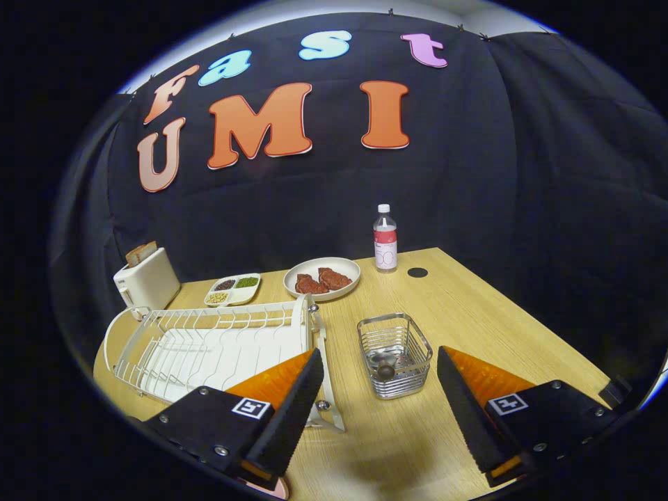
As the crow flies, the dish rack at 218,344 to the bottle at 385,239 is 43.8 centimetres.
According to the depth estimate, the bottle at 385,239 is 51.7 centimetres from the camera.
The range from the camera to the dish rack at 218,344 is 34.3 centimetres.
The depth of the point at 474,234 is 68.5 centimetres.
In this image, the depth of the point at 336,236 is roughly 69.4 centimetres.
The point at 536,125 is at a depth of 41.1 centimetres.
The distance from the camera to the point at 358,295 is 47.0 centimetres.
